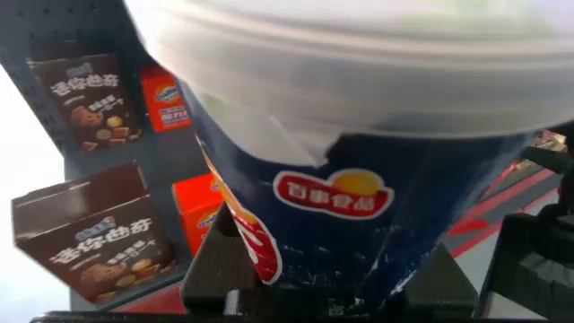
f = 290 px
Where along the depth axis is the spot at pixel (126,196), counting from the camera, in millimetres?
231 millimetres

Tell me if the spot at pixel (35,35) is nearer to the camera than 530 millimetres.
yes

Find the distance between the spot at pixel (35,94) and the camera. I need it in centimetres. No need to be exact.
38 centimetres

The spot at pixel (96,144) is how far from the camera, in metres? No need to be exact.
0.43 metres

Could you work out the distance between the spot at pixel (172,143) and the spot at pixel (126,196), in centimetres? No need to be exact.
26 centimetres

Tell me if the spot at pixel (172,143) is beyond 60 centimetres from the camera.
no

